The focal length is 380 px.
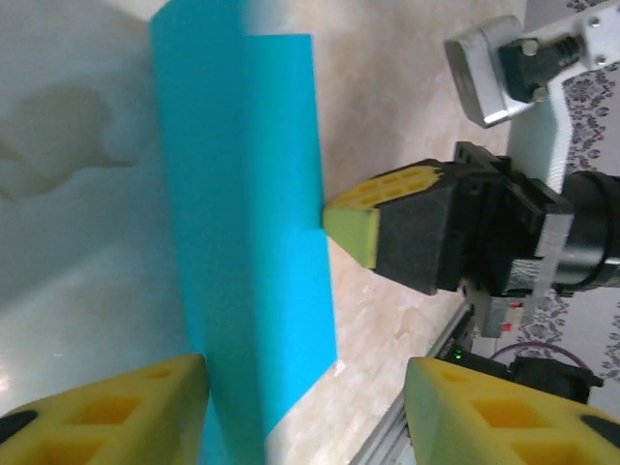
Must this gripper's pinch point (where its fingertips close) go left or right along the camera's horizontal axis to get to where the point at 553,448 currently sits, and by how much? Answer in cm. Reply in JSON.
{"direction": "right", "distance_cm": 3.8}

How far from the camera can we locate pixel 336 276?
0.24 m

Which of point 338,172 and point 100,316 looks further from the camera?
point 338,172

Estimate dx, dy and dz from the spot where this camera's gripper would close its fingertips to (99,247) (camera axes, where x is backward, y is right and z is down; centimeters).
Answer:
(-2.7, -6.6, -3.1)

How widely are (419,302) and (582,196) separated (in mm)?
208

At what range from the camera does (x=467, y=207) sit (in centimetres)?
17.8

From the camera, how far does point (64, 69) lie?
0.10 m

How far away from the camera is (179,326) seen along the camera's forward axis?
15.1cm

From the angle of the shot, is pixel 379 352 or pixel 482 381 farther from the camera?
pixel 379 352

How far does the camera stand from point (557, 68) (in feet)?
0.48

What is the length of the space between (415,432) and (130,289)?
0.328 feet

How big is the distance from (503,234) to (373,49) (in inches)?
5.18

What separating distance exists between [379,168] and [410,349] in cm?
19.8

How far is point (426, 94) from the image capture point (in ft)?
0.97

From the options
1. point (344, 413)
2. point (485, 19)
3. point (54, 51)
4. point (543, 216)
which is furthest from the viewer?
point (485, 19)

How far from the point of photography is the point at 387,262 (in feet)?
0.62

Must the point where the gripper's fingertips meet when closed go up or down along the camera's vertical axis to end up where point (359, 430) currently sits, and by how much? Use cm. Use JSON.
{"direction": "down", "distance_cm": 12.4}

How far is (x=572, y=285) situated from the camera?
0.19m

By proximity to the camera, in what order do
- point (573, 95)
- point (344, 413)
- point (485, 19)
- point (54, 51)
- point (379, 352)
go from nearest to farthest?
point (54, 51)
point (344, 413)
point (379, 352)
point (485, 19)
point (573, 95)

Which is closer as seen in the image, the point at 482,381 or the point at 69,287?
the point at 482,381

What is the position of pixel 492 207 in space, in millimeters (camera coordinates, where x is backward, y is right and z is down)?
(-175, 87, -13)

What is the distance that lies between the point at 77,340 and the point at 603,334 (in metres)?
0.77

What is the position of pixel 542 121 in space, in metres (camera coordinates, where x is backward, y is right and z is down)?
(-0.164, 0.104, -0.050)

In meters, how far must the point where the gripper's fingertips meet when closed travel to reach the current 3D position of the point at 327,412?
0.19

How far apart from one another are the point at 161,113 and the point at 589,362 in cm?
78.1

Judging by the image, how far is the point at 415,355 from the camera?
381 millimetres

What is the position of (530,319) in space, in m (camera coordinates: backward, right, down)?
(-0.169, 0.102, 0.037)
